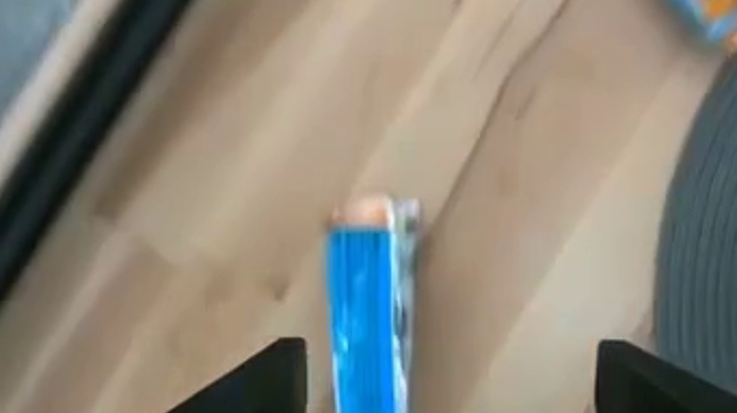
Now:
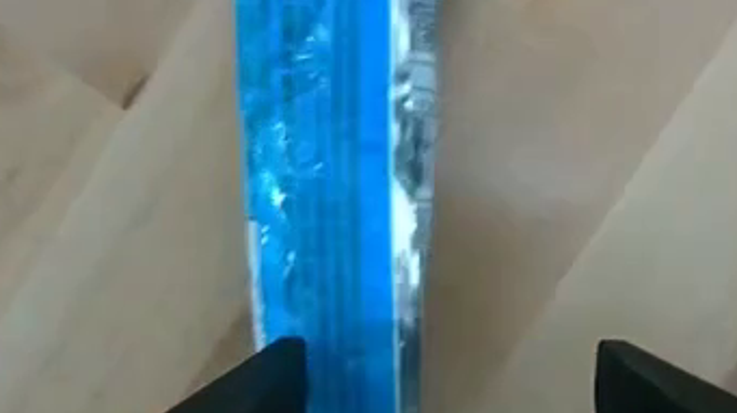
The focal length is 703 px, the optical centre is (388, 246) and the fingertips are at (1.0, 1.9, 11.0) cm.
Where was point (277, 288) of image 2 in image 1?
[345, 385]
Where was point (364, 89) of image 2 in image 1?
[380, 297]
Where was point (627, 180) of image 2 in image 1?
[511, 329]
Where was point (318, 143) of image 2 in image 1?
[361, 321]
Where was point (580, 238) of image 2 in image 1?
[487, 361]
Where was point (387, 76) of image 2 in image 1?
[390, 290]
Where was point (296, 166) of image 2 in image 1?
[352, 331]
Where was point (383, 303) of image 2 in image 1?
[390, 392]
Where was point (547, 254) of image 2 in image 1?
[469, 370]
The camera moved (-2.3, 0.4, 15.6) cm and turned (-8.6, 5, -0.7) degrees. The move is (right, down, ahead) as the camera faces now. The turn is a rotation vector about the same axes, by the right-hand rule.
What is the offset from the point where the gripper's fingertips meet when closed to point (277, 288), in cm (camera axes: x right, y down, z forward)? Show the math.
In image 1: (345, 385)
Lens distortion: small, but there's too little parallax to triangulate reliably
Depth by eye ≈ 11.6 cm
Right of the camera = (x - centre x) · depth / focal length = (277 - 388) · 11.6 / 703 = -1.8 cm
Down from the camera = (y - centre y) · depth / focal length = (288 - 246) · 11.6 / 703 = 0.7 cm
From the fingertips = (right, down, depth) - fingertips = (-1.8, 0.7, 11.6) - (1.0, 1.9, 11.0) = (-2.8, -1.2, 0.6) cm
Would closing now pinch that exact spot? maybe
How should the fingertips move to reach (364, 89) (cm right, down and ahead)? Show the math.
In image 1: (380, 297)
Lens distortion: small
Corrected for the turn = (380, 297) rotated by (8.6, -5, 0.7) degrees = (318, 191)
Disparity in y = 191 - 89 = 102 px
Pixels from centre = 191 - 246 = -55 px
Depth = (focal length · move down - pixels from centre · move ahead) / disparity = (703 · 0.4 - (-55) · 15.6) / 102 = (281.2 - (-858)) / 102 = 1139.2 / 102 = 11.2 cm
Right of the camera = (x - centre x) · depth / focal length = (364 - 388) · 11.2 / 703 = -0.4 cm
Down from the camera = (y - centre y) · depth / focal length = (89 - 246) · 11.2 / 703 = -2.5 cm
From the fingertips = (right, down, depth) - fingertips = (-0.4, -2.5, 11.2) - (1.0, 1.9, 11.0) = (-1.4, -4.4, 0.2) cm
Would closing now pinch that exact spot? no
